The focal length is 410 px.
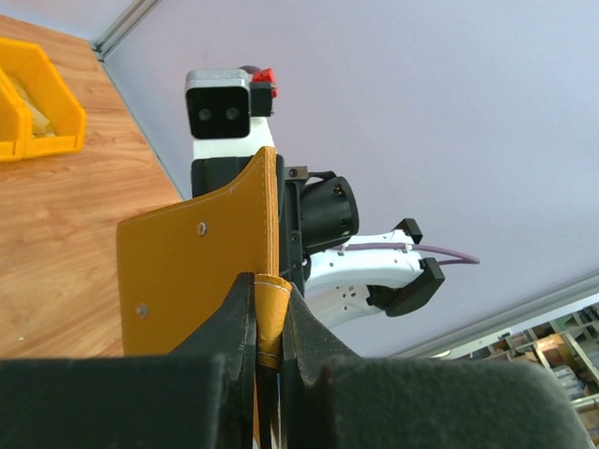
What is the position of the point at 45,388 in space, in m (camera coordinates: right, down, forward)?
(-0.021, 0.013, 0.031)

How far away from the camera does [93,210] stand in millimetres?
675

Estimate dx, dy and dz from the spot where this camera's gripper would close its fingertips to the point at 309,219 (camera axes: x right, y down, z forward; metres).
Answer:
(0.018, -0.024, 0.198)

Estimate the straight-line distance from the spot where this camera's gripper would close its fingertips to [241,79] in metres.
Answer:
0.161

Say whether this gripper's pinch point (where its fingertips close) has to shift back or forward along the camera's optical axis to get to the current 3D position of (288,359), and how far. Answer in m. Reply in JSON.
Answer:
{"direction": "back", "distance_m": 0.073}

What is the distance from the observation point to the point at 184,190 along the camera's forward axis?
1.005 metres

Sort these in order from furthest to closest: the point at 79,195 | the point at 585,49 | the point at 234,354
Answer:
the point at 585,49, the point at 79,195, the point at 234,354

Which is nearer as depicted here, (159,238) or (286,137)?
(159,238)

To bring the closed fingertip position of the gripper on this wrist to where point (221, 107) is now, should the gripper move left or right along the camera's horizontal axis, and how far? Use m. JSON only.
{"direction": "left", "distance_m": 0.042}

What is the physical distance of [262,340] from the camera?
10.3 centimetres

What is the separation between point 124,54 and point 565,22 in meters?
0.946

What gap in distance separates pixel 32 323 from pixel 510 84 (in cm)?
88.2

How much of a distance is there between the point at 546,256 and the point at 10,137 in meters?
0.959

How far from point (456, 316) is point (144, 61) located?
94.6 cm

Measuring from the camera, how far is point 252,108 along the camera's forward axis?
0.274m

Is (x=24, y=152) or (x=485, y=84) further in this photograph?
(x=485, y=84)

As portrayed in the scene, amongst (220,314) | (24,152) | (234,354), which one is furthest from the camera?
(24,152)

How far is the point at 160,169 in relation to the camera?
0.915 meters

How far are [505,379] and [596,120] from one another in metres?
0.907

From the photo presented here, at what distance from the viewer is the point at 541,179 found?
0.796m

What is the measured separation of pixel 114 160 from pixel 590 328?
621.1 cm

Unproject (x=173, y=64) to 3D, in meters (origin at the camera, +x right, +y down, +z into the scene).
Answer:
(-0.305, -0.387, 0.958)

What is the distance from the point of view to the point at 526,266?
2.739 feet

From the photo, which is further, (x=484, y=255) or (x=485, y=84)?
(x=484, y=255)

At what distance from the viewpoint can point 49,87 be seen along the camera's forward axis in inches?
25.71

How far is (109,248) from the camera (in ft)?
2.178

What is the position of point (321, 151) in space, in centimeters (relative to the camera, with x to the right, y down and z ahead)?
(4.7, -16.2, 90.3)
